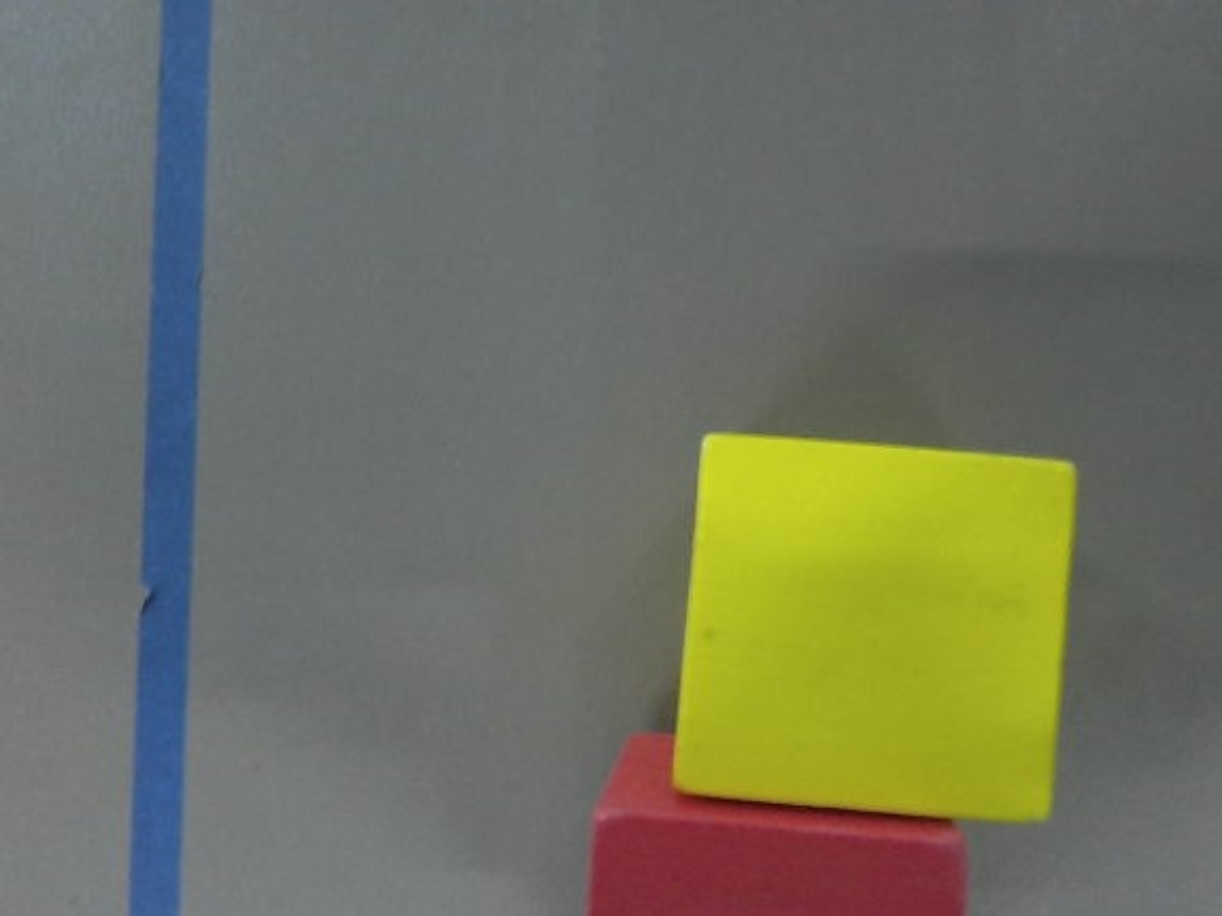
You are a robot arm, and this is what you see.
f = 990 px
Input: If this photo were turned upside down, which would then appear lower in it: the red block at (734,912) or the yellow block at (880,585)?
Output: The yellow block
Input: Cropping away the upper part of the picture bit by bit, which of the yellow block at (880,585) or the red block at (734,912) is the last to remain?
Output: The red block
